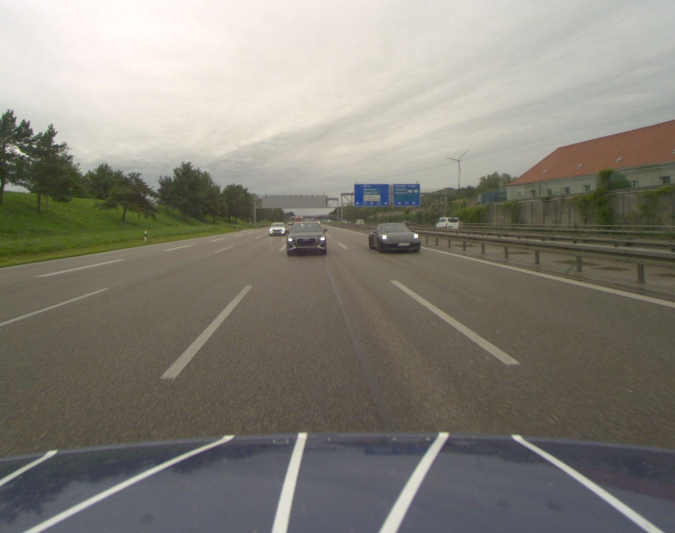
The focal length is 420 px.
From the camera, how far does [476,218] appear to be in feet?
249

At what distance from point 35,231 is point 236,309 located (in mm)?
32913

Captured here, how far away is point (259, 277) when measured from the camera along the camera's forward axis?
12.3 metres

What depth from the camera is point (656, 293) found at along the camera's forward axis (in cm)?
887

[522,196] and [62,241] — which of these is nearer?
[62,241]

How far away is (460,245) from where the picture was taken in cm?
2215

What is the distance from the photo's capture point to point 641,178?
148ft

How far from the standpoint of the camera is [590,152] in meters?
55.2

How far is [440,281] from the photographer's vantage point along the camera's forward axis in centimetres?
1081

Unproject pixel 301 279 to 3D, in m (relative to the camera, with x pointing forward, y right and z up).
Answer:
(11.83, -1.09, -0.32)

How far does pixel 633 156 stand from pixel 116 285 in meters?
54.2

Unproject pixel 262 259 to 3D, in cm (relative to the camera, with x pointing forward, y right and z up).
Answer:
(1795, -337, 35)

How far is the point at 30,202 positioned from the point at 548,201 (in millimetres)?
58998

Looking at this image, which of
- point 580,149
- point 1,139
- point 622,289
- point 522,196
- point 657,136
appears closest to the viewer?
point 622,289

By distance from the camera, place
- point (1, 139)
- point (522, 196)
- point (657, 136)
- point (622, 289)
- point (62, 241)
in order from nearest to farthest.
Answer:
point (622, 289), point (62, 241), point (1, 139), point (657, 136), point (522, 196)

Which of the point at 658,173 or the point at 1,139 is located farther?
the point at 658,173

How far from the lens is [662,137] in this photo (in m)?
45.9

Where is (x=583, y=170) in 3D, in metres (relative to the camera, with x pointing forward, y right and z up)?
(53.30, 29.97, 12.12)

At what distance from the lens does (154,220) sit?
215 feet

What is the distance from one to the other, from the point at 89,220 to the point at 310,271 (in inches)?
1735

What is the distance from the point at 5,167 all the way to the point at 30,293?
33085 millimetres

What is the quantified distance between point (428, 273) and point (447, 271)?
816mm

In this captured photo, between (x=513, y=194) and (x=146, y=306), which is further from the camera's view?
(x=513, y=194)
